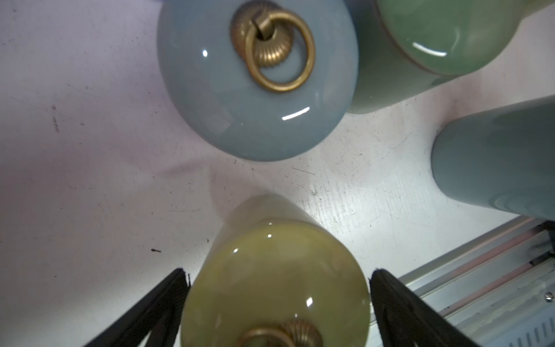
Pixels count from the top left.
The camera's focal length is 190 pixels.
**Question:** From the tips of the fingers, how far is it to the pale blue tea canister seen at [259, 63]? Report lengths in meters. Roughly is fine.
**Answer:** 0.09 m

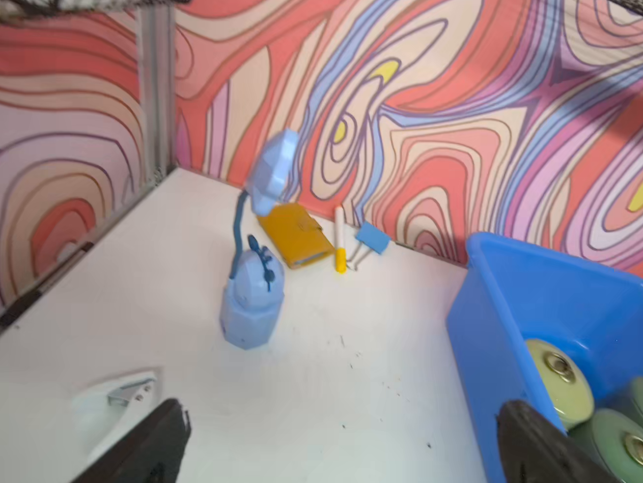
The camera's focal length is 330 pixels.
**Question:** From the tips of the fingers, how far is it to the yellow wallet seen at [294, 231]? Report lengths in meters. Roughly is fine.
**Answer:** 0.39 m

